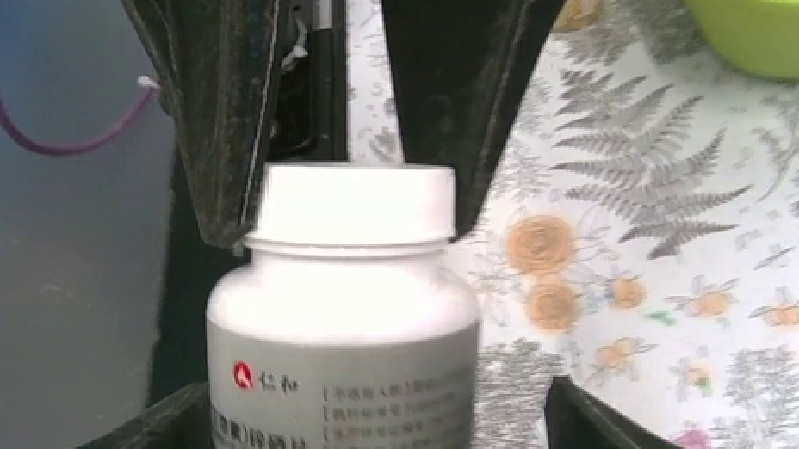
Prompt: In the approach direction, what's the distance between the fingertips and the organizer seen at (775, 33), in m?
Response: Something like 0.262 m.

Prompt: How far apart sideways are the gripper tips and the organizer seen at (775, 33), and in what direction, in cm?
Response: I'd say 20.6 cm to the right.

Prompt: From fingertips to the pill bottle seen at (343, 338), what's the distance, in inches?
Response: Approximately 1.9 in.

